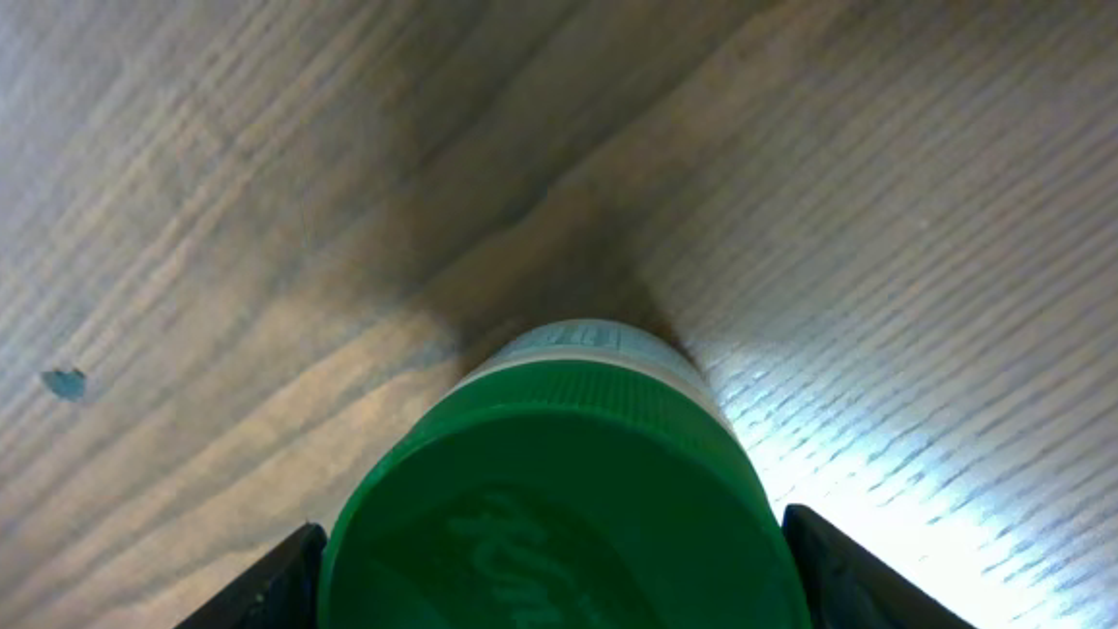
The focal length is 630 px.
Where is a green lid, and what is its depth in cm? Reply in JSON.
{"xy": [558, 562], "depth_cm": 7.5}
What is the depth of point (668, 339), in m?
0.157
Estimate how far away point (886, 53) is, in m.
0.139
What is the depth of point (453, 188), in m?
0.162
